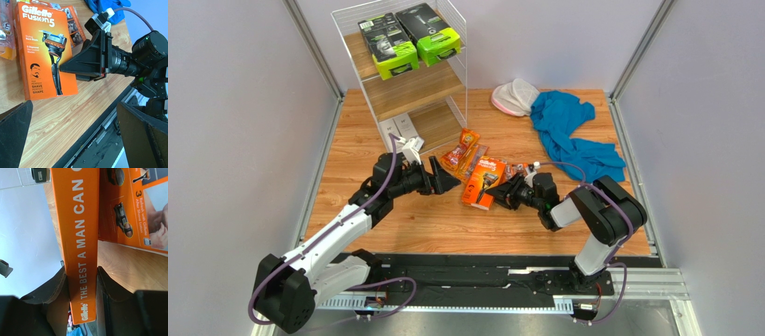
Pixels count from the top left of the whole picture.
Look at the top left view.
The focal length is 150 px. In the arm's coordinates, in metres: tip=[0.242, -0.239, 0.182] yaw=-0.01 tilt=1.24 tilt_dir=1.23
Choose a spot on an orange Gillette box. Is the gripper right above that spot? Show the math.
Orange Gillette box: pixel (46, 52)
Going straight down, the gripper lands at: (8, 111)
Offset right in the picture ~ 0.040 m
Offset up in the picture ~ 0.110 m
Picture right, in the arm's axes = (cos(yaw), sin(yaw)) = (cos(-0.01), sin(-0.01)) = (1.000, -0.010)
Picture up, in the arm's axes = (-sin(yaw), cos(yaw)) = (0.010, 1.000)
Move = offset right * picture right + offset up * picture up = 0.040 * (1.000, -0.010) + 0.110 * (0.010, 1.000) = (0.041, 0.110) m
New position = tip + move = (0.242, -0.239) + (0.041, 0.110) = (0.283, -0.129) m
Length of the move = sqrt(0.041**2 + 0.110**2) = 0.117 m
Lined up (within 0.02 m)? 0.117 >= 0.02, so no
